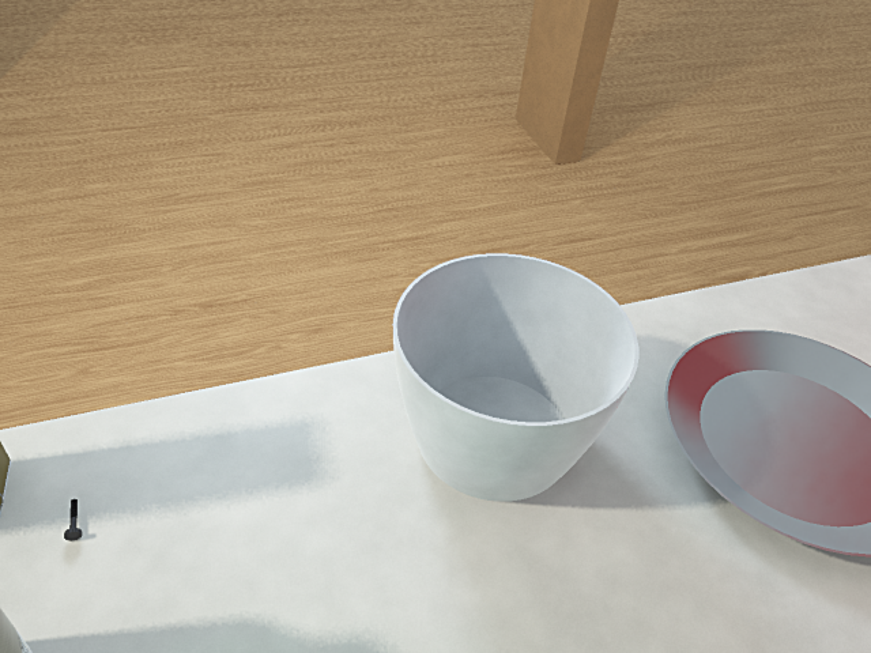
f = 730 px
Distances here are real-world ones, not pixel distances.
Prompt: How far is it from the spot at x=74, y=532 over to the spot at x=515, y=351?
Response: 12.2 in

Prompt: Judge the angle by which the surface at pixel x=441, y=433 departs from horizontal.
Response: 81 degrees

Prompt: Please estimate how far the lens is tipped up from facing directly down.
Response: 47 degrees

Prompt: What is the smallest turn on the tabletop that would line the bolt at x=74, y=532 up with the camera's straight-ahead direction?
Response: 22 degrees

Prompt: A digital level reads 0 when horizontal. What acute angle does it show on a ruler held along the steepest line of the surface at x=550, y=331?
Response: 78 degrees

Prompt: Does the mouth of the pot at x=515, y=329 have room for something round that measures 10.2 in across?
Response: no

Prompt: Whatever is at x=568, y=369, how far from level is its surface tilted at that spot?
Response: 76 degrees

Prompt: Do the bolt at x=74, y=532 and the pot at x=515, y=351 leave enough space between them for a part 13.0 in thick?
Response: no

